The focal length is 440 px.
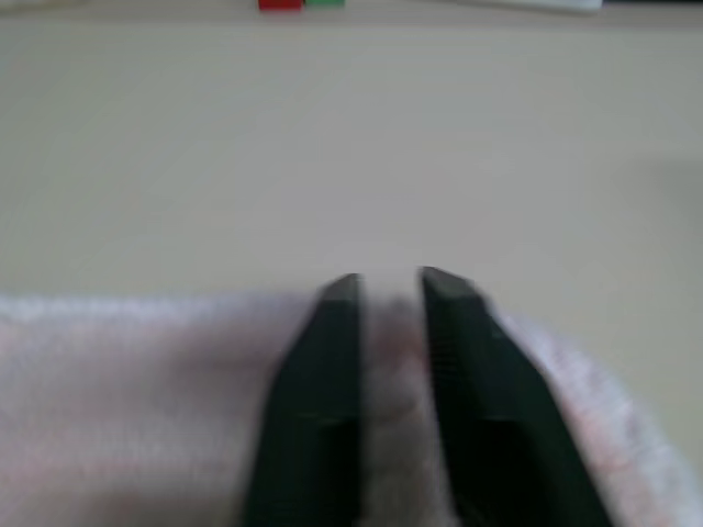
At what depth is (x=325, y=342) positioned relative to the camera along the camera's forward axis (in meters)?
0.072

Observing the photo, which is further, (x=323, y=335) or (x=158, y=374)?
(x=158, y=374)

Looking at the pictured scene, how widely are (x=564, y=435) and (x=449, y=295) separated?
2.9cm

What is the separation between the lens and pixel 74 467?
0.088 meters

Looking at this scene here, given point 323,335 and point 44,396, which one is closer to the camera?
point 323,335

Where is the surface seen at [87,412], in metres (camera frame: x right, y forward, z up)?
(-0.058, 0.096, -0.034)

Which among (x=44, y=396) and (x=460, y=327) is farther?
(x=44, y=396)

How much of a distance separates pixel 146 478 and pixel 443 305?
0.068 metres

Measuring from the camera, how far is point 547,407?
2.48 inches

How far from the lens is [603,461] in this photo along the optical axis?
85 millimetres

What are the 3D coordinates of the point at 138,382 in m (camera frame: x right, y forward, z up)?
(-0.048, 0.099, -0.028)

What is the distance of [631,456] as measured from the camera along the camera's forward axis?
0.085 m

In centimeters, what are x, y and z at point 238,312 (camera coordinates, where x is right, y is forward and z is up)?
(-2.7, 11.0, -1.3)

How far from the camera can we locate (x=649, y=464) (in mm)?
84

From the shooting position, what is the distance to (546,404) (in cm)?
6.3

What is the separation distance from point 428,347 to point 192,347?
0.057 meters

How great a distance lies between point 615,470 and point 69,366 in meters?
0.121

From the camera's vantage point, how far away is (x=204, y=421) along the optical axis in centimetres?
9.2

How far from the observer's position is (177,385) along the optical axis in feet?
0.323

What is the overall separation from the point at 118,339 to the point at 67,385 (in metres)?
0.015

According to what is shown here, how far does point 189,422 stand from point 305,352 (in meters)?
0.040
